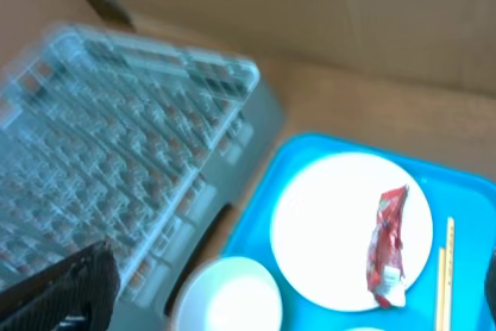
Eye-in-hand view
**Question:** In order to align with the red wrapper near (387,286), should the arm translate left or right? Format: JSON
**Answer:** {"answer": "right"}

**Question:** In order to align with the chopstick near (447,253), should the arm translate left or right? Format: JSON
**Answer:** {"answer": "right"}

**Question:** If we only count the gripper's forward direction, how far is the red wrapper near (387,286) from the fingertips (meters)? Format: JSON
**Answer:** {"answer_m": 0.22}

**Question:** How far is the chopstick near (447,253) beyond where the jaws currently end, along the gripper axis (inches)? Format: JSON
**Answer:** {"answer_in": 10}

